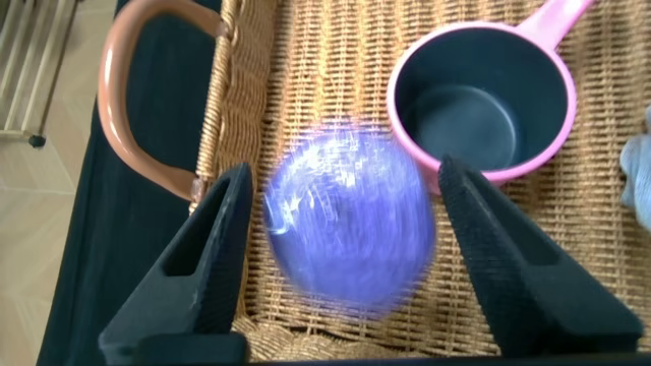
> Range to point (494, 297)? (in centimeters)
It's about 8.6 cm away.
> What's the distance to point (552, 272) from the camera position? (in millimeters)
The depth is 73 mm.
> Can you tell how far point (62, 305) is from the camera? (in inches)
Around 11.5 in.
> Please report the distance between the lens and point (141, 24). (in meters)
Close to 0.166 m.
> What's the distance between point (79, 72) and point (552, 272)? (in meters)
Best guess: 1.861 m.
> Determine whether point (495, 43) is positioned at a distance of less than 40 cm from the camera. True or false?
True.
